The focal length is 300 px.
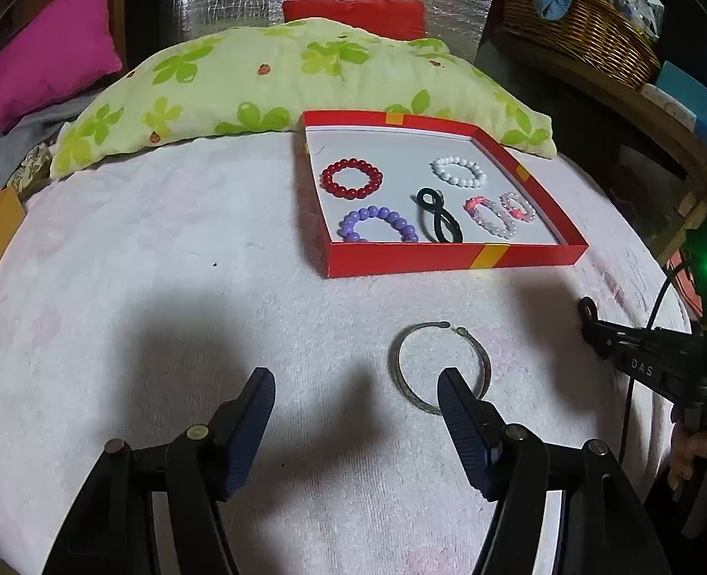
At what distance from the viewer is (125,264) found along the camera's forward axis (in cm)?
19.6

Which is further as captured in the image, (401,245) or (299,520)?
(401,245)

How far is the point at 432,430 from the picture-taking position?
0.500 feet

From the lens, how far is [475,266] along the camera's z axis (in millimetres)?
226

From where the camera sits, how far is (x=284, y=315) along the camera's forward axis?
189 millimetres

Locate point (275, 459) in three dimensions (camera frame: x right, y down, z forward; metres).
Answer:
(-0.041, 0.089, 0.135)

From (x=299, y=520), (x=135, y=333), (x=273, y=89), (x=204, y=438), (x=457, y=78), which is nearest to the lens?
(x=204, y=438)

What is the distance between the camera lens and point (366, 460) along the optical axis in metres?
0.140

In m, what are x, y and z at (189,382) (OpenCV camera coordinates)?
(-0.096, 0.055, 0.152)

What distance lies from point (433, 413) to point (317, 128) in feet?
1.154

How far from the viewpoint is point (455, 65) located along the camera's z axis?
37.9 cm

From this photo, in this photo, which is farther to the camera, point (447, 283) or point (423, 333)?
point (447, 283)

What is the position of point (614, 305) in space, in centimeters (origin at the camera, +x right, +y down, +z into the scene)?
(28.5, 1.7, 23.8)

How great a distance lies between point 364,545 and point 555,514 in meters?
0.123

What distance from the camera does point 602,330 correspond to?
186 millimetres

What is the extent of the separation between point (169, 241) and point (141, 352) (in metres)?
0.101

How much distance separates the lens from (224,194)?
0.857 feet

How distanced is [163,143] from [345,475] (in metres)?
0.442

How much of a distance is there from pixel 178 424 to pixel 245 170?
0.834 feet

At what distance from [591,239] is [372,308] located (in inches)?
13.43

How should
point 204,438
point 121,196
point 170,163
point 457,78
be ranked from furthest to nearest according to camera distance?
point 457,78 → point 170,163 → point 121,196 → point 204,438

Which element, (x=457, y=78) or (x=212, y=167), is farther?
(x=457, y=78)

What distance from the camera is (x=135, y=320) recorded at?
0.555 ft
